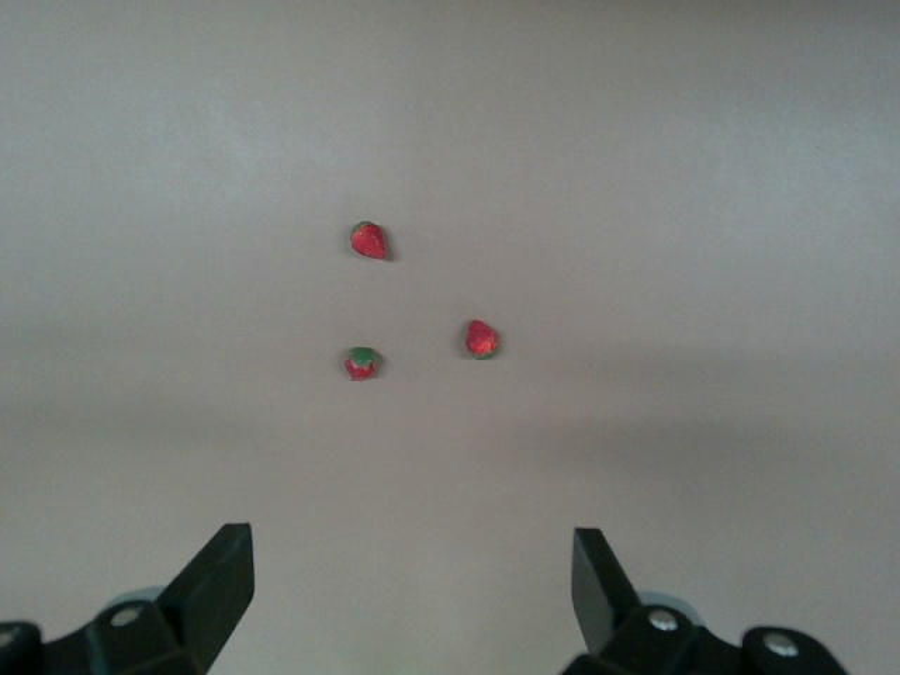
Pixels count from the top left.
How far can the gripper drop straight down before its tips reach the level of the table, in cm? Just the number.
40

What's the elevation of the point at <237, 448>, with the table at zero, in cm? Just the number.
0

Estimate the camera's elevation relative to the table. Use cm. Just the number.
55

